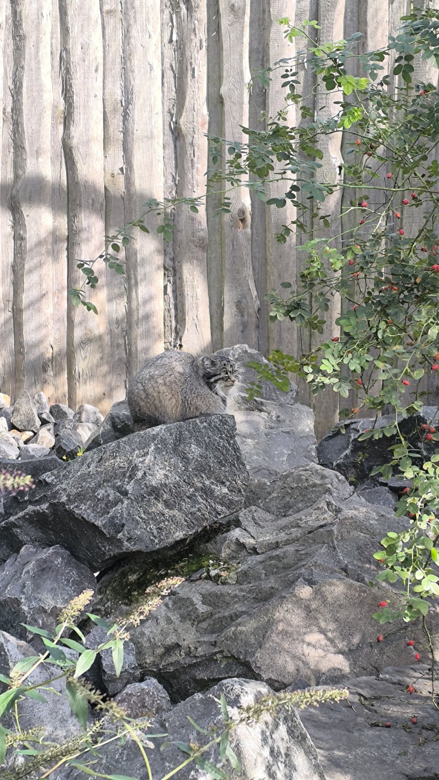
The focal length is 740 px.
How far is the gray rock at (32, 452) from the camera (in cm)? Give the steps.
Edges: (19, 453), (49, 449)
Actual size ≈ 24.3 cm
Size in pixels = √((49 − 19)² + (453 − 449)²) = 30 px
Distance from the camera = focal length × actual size / size in pixels = 740 × 24.3 / 30 = 599.4 cm
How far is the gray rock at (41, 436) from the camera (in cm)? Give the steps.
Edges: (28, 443), (54, 443)
Actual size ≈ 22.0 cm
Size in pixels = 54 − 28 = 26 px
Distance from the camera = focal length × actual size / size in pixels = 740 × 22.0 / 26 = 626.2 cm
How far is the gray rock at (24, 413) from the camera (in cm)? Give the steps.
Edges: (25, 390), (25, 430)
Actual size ≈ 35.5 cm
Size in pixels = 430 − 390 = 40 px
Distance from the camera = focal length × actual size / size in pixels = 740 × 35.5 / 40 = 656.8 cm
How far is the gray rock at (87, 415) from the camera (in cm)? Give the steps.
Edges: (75, 412), (103, 419)
Actual size ≈ 25.9 cm
Size in pixels = √((103 − 75)² + (419 − 412)²) = 29 px
Distance from the camera = focal length × actual size / size in pixels = 740 × 25.9 / 29 = 660.9 cm
